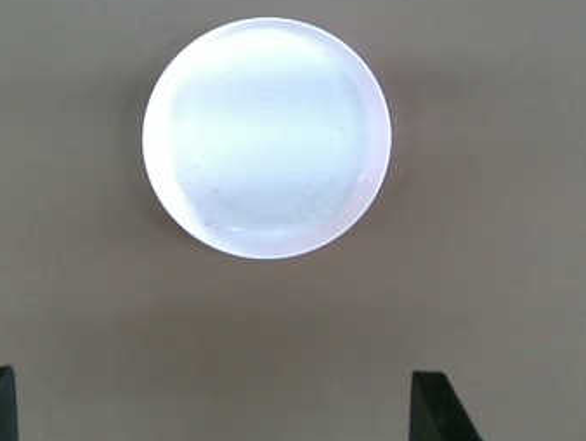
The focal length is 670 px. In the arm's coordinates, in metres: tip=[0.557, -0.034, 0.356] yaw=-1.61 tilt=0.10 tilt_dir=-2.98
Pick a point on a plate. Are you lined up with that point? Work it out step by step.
Plate: pixel (266, 141)
Going straight down, the gripper lands at: (235, 121)
Error right in the picture ≈ 0.023 m
Error up in the picture ≈ -0.016 m
Picture right, in the arm's axes = (cos(yaw), sin(yaw)) = (cos(-1.61), sin(-1.61)) = (-0.039, -0.999)
Picture up, in the arm's axes = (-sin(yaw), cos(yaw)) = (0.999, -0.039)
Move = error right · picture right + error up · picture up = 0.023 · (-0.039, -0.999) + (-0.016) · (0.999, -0.039) = (-0.017, -0.022) m
New position = tip + move = (0.557, -0.034) + (-0.017, -0.022) = (0.540, -0.056) m
Distance to move = √((-0.017)² + (-0.022)²) = 0.028 m
Lined up (within 0.02 m)? 0.028 ≥ 0.02, so no
